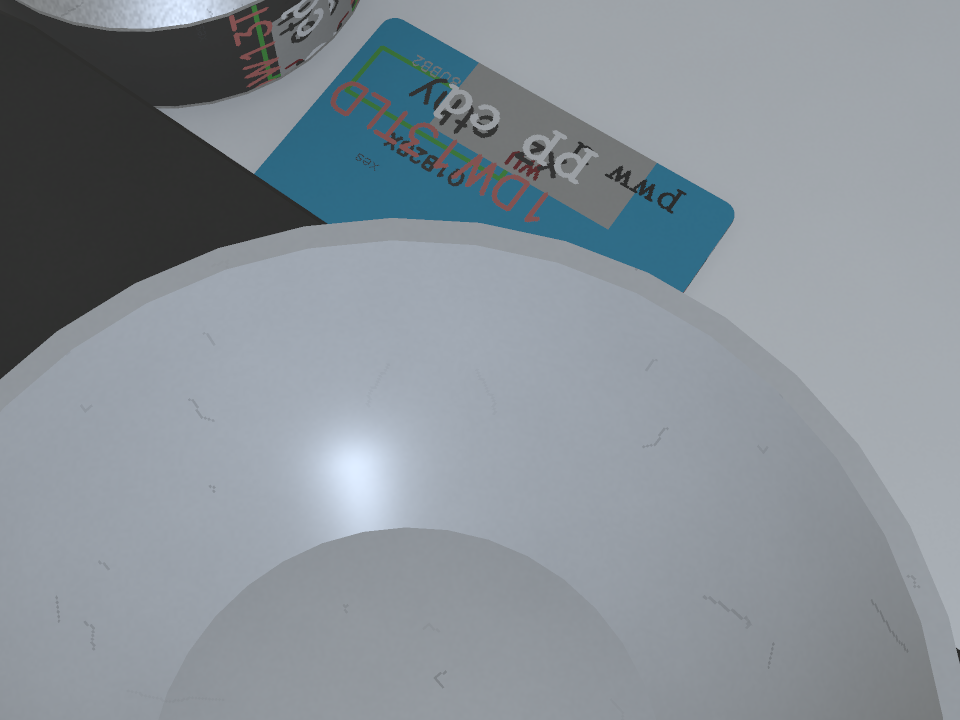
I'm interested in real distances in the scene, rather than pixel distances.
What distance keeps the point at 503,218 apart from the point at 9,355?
11.9 cm

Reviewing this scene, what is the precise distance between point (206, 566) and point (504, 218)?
0.13 m

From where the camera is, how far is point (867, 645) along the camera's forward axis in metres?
0.17

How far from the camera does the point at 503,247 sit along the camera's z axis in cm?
17.7

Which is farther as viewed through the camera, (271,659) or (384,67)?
(384,67)

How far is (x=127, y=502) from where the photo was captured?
18.4cm

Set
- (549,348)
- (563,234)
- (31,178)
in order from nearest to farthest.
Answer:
(549,348) < (31,178) < (563,234)

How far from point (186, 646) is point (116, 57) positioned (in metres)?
0.14

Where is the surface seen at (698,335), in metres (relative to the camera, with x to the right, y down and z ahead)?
(0.025, -0.003, 0.173)

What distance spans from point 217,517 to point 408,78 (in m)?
0.15

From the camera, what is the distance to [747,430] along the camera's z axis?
175 millimetres

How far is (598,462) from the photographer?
18.9 centimetres

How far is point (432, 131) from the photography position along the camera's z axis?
1.022 feet

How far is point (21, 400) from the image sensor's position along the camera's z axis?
170 millimetres

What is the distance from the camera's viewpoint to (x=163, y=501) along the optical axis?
187 millimetres

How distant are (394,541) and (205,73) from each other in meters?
0.14

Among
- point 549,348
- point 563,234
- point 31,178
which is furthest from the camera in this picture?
point 563,234

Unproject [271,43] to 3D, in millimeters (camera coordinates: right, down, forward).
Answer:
(-41, -63, 301)

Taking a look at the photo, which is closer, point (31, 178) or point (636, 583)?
point (636, 583)

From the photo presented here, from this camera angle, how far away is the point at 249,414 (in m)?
0.19

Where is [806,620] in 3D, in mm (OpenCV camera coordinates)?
(37, 30, 174)
